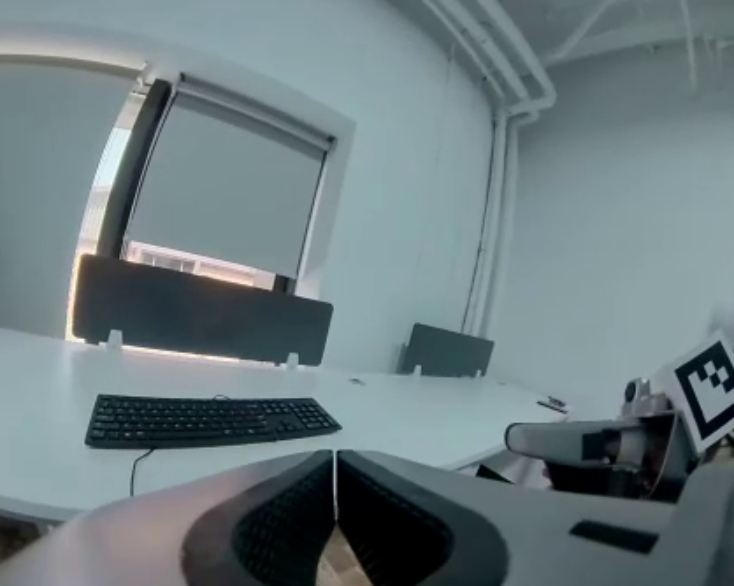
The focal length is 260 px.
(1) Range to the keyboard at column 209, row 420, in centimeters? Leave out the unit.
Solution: 35.4
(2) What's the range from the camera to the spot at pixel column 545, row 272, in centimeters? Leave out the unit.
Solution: 160.4
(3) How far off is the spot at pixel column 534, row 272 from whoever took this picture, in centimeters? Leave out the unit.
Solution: 165.1
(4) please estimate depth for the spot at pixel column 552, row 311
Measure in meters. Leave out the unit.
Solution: 1.526
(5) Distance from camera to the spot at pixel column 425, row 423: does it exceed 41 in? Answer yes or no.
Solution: no
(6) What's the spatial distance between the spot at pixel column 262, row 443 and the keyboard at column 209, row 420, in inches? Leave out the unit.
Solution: 3.8
